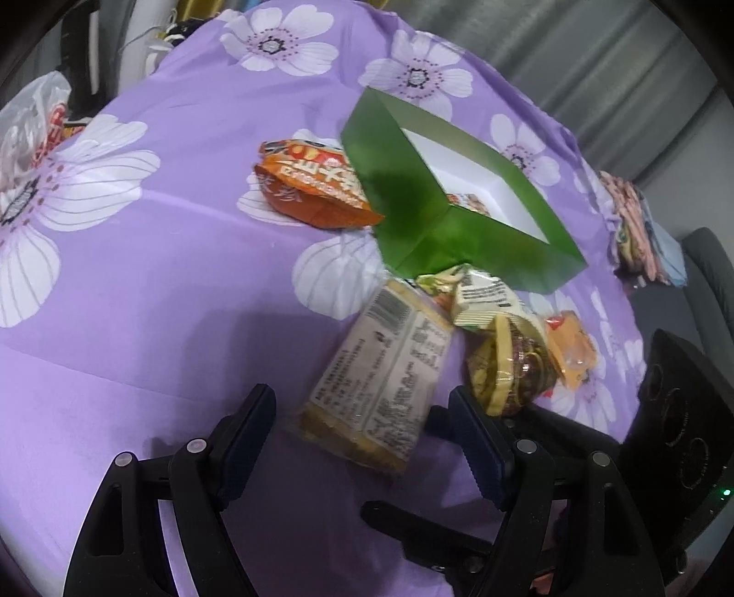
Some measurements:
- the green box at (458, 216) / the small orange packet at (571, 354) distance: 20 cm
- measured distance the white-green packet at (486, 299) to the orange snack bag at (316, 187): 13 cm
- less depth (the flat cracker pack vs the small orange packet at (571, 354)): the flat cracker pack
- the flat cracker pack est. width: 5 cm
